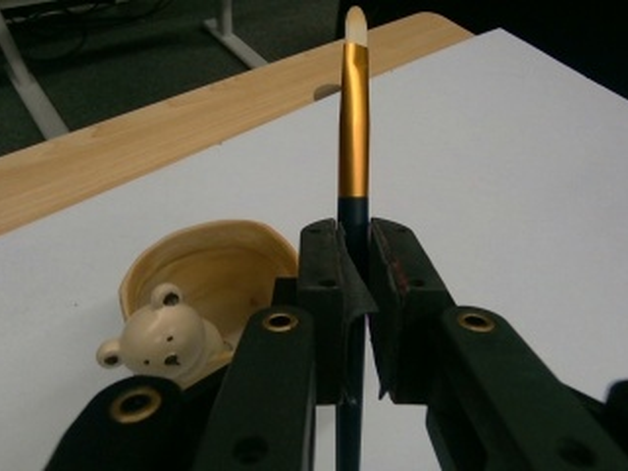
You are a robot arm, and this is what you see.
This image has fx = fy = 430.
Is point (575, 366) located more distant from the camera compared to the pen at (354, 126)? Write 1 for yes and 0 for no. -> 1
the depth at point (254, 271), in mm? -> Looks like 218 millimetres.
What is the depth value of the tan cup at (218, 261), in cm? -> Depth: 21.4 centimetres.
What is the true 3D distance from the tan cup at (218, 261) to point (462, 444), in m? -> It's about 0.165 metres.
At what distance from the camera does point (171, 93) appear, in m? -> Looks like 1.502 metres.
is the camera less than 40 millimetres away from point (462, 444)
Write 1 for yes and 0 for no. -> 0
